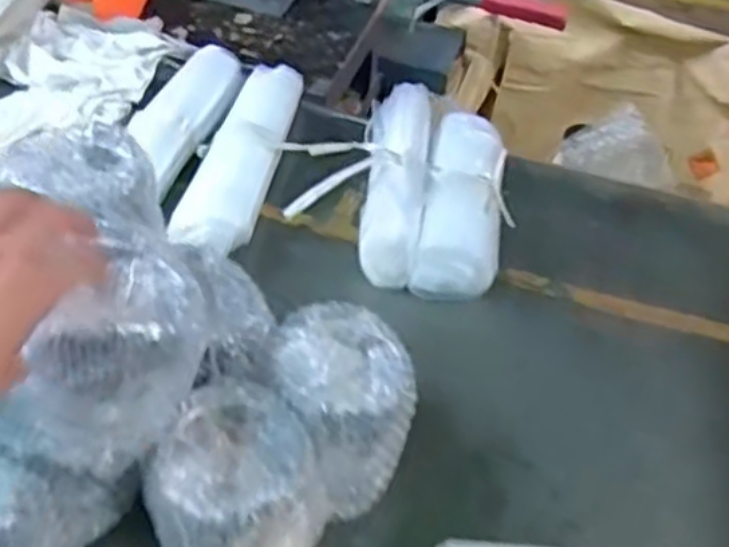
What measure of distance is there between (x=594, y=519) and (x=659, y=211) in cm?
39.7

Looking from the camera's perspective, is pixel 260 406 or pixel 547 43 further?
pixel 547 43

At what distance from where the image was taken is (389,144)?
87.3 cm

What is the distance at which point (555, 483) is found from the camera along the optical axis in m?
0.654

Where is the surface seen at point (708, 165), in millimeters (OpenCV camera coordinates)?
(538, -167, 1344)

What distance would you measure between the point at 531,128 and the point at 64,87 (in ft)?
2.457

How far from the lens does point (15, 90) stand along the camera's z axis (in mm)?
963

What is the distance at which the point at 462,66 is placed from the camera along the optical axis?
132.0cm

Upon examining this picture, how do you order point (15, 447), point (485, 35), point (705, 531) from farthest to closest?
point (485, 35)
point (705, 531)
point (15, 447)

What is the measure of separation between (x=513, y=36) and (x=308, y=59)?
1.355 feet

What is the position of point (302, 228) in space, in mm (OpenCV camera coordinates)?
(-65, -46, 895)

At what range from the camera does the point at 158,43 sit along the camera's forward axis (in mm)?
1027

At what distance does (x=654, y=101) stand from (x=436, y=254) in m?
0.742

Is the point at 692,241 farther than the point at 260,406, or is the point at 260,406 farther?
the point at 692,241

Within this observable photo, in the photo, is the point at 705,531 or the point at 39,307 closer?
the point at 39,307

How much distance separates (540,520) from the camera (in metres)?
0.643

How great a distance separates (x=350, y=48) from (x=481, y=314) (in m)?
0.487

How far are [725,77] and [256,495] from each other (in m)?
1.010

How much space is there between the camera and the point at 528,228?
0.879m

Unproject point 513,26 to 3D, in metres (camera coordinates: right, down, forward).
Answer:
(0.228, -0.376, 1.324)

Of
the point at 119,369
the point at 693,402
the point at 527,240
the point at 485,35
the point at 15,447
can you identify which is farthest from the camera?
the point at 485,35

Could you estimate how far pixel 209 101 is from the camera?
90.9cm

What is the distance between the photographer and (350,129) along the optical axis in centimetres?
97.8
